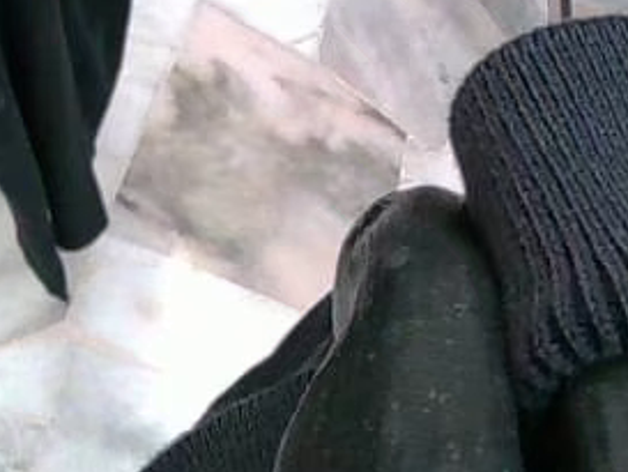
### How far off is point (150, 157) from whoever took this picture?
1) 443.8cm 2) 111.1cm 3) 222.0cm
2) 111.1cm

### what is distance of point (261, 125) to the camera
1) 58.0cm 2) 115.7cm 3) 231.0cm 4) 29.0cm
2) 115.7cm

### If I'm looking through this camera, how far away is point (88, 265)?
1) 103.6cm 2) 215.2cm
1) 103.6cm

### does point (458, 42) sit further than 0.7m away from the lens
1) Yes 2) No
1) Yes

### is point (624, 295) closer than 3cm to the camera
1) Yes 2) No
2) No

